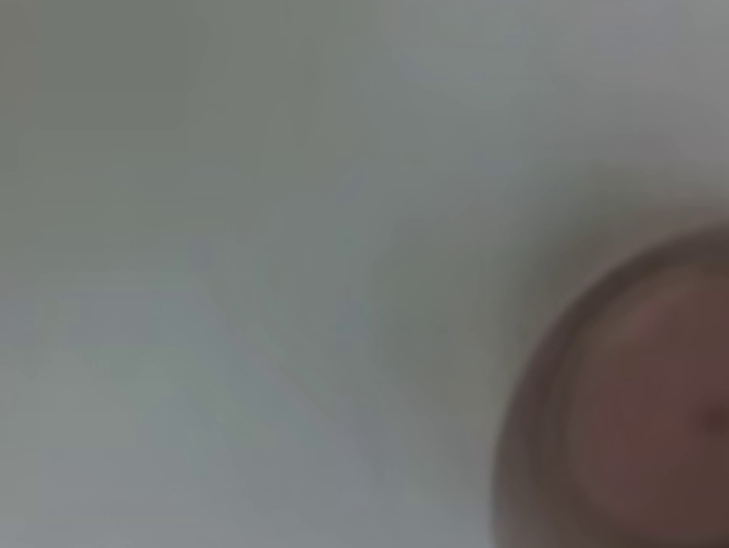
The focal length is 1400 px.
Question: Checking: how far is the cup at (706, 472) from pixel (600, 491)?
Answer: 1.4 centimetres or so.

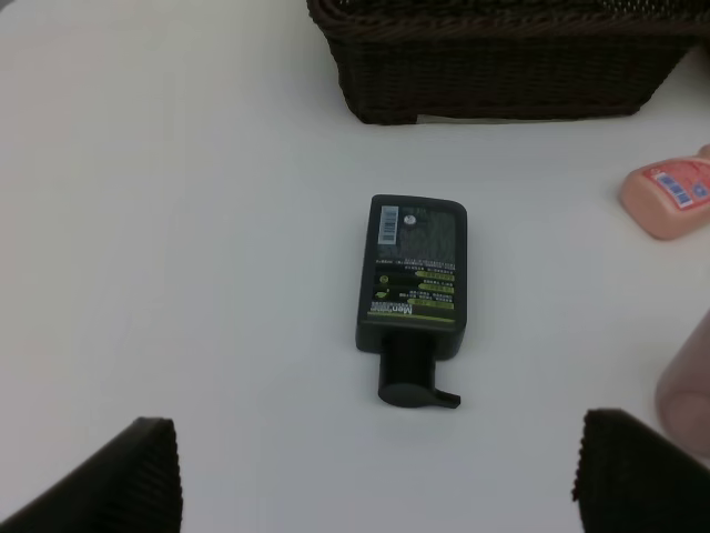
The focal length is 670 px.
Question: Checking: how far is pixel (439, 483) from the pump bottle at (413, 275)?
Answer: 11.9 centimetres or so.

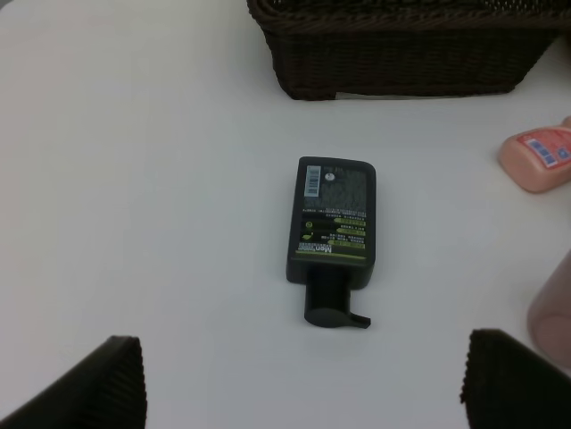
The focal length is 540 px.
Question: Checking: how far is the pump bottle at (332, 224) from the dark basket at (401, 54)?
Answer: 17.6 centimetres or so.

